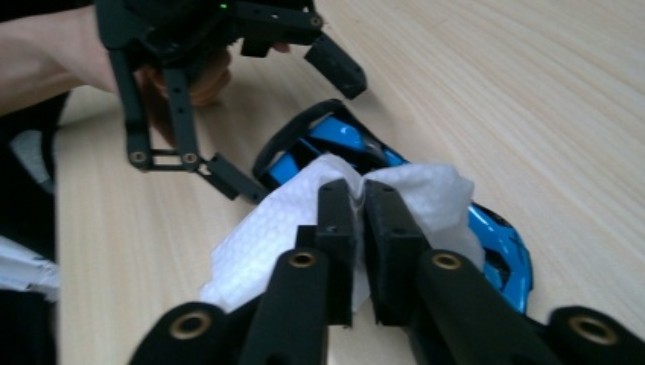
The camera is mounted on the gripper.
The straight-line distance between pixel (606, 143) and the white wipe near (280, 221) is 19 centimetres.
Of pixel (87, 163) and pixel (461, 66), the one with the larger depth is pixel (87, 163).
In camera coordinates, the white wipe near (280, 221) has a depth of 9 centimetres.
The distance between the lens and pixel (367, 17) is 28 centimetres.
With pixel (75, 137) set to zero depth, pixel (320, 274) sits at -23 centimetres.
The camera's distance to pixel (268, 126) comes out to 24 centimetres.
